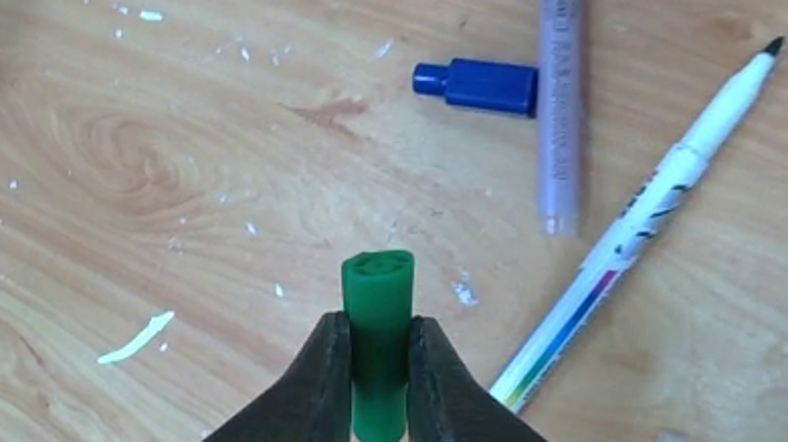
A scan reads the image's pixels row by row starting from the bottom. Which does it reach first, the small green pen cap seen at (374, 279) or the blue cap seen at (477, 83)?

The small green pen cap

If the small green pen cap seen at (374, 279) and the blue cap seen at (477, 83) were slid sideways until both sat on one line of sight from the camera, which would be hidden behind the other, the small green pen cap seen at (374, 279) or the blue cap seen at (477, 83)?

The blue cap

